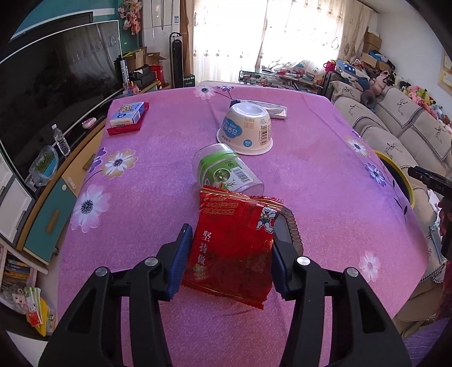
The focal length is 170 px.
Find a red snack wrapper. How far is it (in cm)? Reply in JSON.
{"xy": [234, 243], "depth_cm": 10.4}
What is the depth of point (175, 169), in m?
0.23
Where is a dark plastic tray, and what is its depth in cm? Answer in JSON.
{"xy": [291, 229], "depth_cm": 14.5}
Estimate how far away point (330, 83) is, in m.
1.75
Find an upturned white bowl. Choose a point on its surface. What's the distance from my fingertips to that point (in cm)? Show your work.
Where the fingertips would meet: at (223, 231), depth ≈ 13.1 cm
Upturned white bowl: at (246, 128), depth ≈ 23.0 cm
Ahead = object depth − fingertip depth = 23.0 − 13.1 = 9.9 cm
Right of the fingertips ≈ 3.0 cm
Down from the fingertips ≈ -11.4 cm
Total distance = √(ahead² + right² + down²) = √(9.9² + 3.0² + (-11.4)²) = 15.4 cm
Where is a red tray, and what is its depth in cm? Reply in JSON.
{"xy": [125, 129], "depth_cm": 27.9}
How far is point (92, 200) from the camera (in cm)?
18.3
